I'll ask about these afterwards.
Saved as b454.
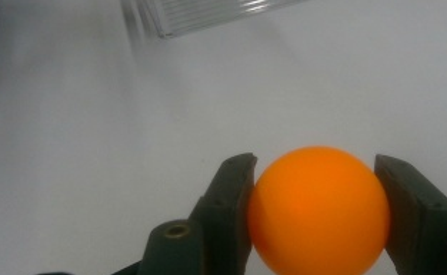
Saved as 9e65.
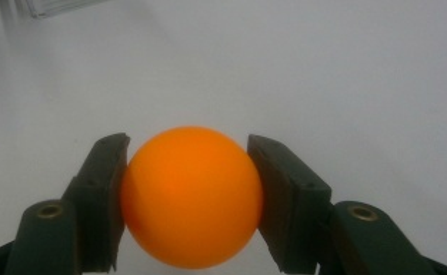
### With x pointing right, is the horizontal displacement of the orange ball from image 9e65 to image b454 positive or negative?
positive

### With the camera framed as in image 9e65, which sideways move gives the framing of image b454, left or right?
left

